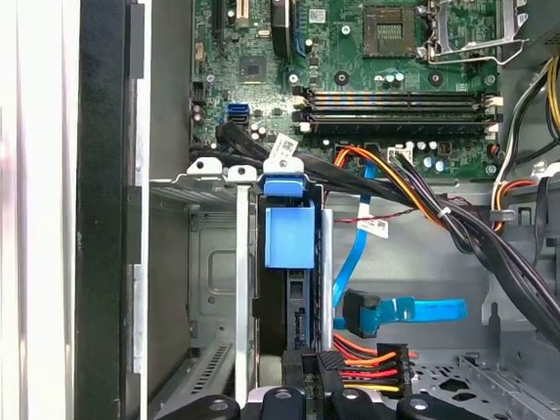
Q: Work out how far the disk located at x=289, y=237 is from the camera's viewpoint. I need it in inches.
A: 6.5in
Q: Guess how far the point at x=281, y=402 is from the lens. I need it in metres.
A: 0.108m
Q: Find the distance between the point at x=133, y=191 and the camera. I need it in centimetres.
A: 15.7cm
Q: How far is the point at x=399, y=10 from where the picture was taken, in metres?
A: 0.311m
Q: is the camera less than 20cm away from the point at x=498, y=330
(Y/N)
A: N
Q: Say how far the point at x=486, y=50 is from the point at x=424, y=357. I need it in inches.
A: 9.8in
